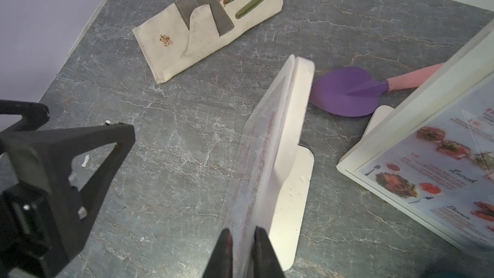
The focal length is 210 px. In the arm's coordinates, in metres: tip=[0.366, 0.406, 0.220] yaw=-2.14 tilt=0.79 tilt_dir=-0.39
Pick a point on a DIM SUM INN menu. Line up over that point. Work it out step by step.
DIM SUM INN menu: at (462, 171)
Spot straight below the gripper: (242, 242)
Gap right in the image: about 0.164 m
Gap up in the image: about 0.037 m
Image right, in the arm's axes = (cos(yaw), sin(yaw)) = (cos(-2.14), sin(-2.14)) = (-0.539, -0.842)
Image up, in the arm's axes = (-sin(yaw), cos(yaw)) = (0.842, -0.539)
Move = gap right * image right + gap up * image up = 0.164 * (-0.539, -0.842) + 0.037 * (0.842, -0.539) = (-0.057, -0.158) m
New position = tip + move = (0.366, 0.406) + (-0.057, -0.158) = (0.309, 0.248) m
Distance to move = sqrt((-0.057)^2 + (-0.158)^2) = 0.168 m
Lined up before the move (within 0.02 m)? 0.168 >= 0.02, so no
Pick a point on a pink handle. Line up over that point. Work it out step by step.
Pink handle: at (412, 79)
Spot straight below the gripper: (242, 242)
Gap right in the image: about 0.197 m
Gap up in the image: about 0.157 m
Image right, in the arm's axes = (cos(yaw), sin(yaw)) = (cos(-2.14), sin(-2.14)) = (-0.539, -0.842)
Image up, in the arm's axes = (-sin(yaw), cos(yaw)) = (0.842, -0.539)
Move = gap right * image right + gap up * image up = 0.197 * (-0.539, -0.842) + 0.157 * (0.842, -0.539) = (0.026, -0.250) m
New position = tip + move = (0.366, 0.406) + (0.026, -0.250) = (0.392, 0.156) m
Distance to move = sqrt(0.026^2 + (-0.250)^2) = 0.251 m
Lined up before the move (within 0.02 m)? 0.251 >= 0.02, so no
